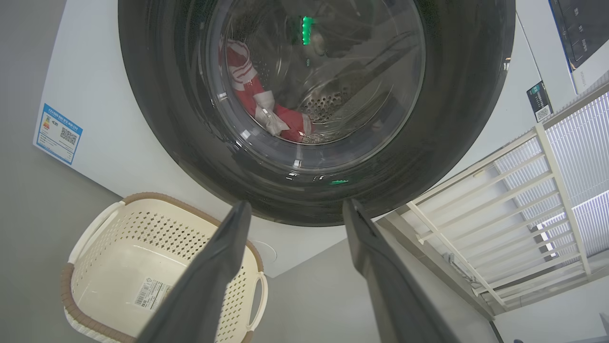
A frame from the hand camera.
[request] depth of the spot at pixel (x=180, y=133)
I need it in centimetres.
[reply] ~34.4 centimetres.
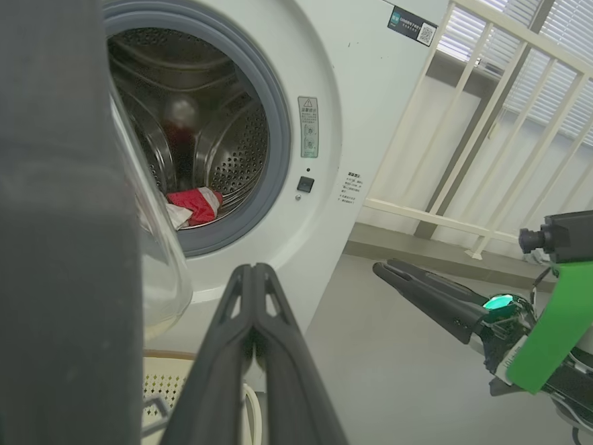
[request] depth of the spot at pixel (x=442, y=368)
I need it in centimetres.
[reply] ~92.2 centimetres.
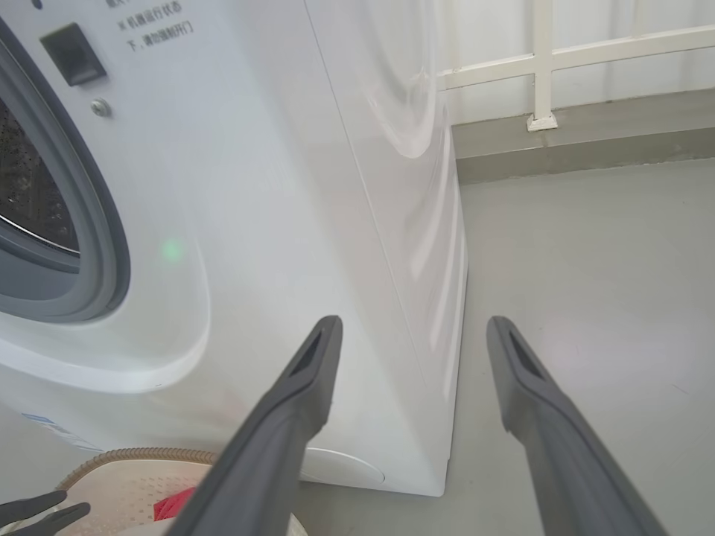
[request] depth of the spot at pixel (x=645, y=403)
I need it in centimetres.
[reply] ~38.4 centimetres.
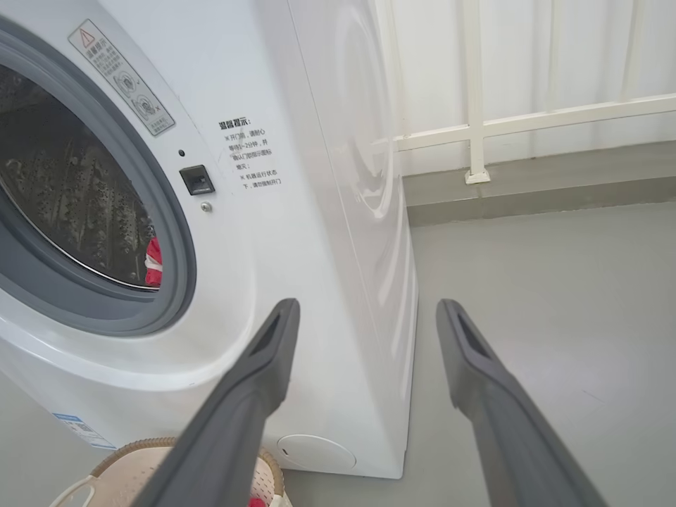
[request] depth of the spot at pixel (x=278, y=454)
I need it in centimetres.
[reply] ~47.6 centimetres.
